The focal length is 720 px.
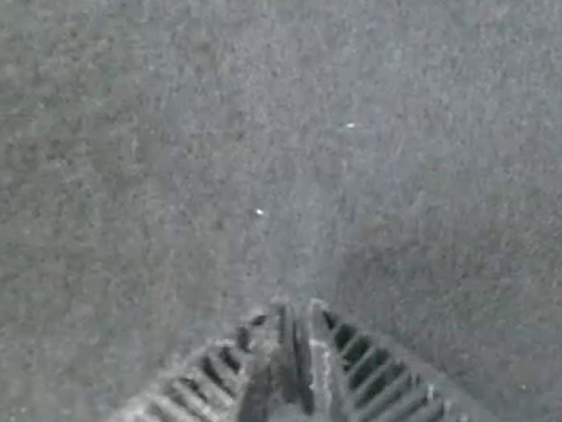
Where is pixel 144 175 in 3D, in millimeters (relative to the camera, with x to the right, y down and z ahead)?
(-27, -7, 149)

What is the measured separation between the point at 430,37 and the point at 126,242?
0.073 metres

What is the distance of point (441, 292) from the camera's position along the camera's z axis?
14.3cm

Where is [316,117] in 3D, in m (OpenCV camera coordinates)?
(0.007, -0.019, 0.145)

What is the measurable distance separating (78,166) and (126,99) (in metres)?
0.016

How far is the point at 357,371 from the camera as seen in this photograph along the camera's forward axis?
11.1 cm

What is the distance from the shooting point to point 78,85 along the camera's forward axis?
0.149 meters

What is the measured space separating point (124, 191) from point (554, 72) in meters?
0.089

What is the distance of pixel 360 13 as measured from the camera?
143 mm

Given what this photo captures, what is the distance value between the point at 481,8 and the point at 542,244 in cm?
4.8

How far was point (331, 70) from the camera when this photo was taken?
144mm

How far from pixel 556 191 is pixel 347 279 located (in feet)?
0.149

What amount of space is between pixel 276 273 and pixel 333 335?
0.029 metres

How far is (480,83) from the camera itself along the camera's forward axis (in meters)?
0.141

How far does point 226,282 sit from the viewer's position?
0.148 metres

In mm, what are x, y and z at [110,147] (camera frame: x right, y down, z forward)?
(-34, -13, 149)

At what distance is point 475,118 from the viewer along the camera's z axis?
5.57 inches

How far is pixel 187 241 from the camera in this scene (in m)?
0.148
